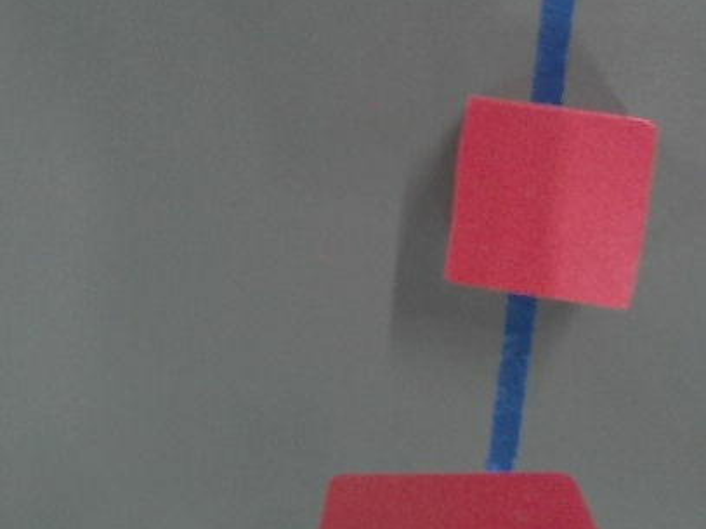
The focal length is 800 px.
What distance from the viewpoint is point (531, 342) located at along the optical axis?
0.862 ft

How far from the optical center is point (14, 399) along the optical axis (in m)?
0.303

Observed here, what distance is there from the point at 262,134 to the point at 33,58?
0.083 m

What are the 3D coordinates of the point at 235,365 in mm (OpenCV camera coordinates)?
(-41, 35, 284)

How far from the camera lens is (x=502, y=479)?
6.32 inches

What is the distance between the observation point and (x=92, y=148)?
0.276 m

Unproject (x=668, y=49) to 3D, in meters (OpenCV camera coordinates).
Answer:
(0.095, -0.065, 0.235)

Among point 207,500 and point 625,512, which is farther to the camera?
point 207,500

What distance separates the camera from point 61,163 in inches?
11.01

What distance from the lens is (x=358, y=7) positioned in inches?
9.82

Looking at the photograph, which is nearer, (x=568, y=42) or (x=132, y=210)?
(x=568, y=42)

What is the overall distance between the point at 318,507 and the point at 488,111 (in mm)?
160

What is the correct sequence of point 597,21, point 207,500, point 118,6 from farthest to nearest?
point 207,500 > point 118,6 > point 597,21

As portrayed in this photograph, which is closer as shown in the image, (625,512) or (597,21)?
(597,21)

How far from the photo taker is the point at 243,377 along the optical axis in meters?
0.284

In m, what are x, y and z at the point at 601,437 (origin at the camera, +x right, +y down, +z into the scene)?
(0.082, 0.058, 0.265)

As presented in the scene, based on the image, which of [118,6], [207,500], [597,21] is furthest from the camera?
[207,500]

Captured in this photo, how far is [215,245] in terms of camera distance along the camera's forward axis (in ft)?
0.904

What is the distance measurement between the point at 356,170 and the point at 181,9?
0.078m

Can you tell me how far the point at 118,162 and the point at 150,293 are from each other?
4.7cm

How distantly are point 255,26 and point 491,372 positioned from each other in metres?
0.137

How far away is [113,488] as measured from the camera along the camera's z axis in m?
0.303
